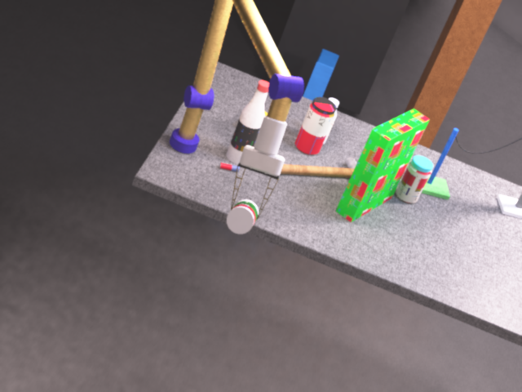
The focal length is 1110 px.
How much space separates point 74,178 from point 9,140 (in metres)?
0.289

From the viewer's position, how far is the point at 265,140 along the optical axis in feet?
7.880

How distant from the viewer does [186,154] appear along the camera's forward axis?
111.89 inches

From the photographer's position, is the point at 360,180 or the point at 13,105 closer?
the point at 360,180

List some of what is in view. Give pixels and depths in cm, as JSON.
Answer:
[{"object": "bottle", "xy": [242, 216], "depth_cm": 236.5}, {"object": "jar", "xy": [414, 179], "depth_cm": 294.9}]

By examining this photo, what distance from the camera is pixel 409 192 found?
9.749ft

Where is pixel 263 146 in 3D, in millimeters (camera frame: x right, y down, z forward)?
(4, -106, 2404)

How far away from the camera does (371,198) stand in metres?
2.853

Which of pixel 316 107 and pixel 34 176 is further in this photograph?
pixel 34 176

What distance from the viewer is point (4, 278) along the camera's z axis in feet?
11.428

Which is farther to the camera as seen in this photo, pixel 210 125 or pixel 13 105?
pixel 13 105

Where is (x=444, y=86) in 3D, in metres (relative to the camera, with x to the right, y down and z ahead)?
(0.785, -0.465, 4.757)

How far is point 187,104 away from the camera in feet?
9.096

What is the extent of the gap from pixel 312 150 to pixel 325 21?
6.498 feet

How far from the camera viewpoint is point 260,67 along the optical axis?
514.6 cm

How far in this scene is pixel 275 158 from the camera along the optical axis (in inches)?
94.83

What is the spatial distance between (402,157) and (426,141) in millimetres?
2092

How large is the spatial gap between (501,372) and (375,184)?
1.384m
